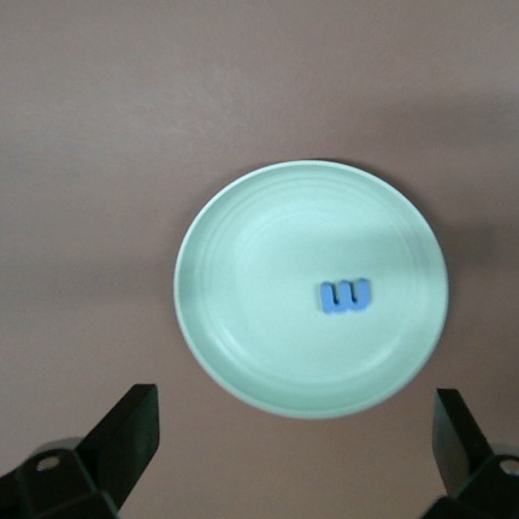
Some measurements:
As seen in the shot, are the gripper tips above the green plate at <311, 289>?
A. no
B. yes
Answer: A.
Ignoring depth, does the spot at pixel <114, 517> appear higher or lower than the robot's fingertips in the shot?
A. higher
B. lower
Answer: B.
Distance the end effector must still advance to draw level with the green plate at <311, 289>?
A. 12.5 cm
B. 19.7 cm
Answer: B.
